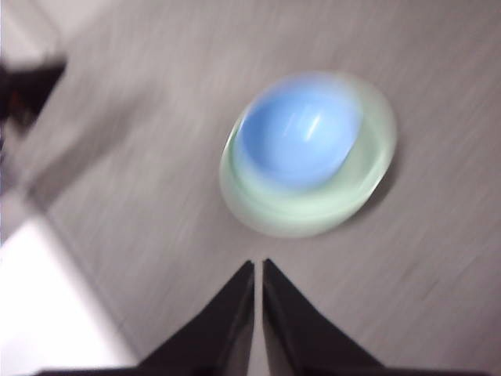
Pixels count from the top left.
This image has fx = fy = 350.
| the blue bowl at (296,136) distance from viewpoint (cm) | 46 |
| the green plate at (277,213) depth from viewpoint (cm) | 42 |
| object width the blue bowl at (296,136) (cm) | 13 |
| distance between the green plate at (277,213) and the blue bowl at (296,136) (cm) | 11 |
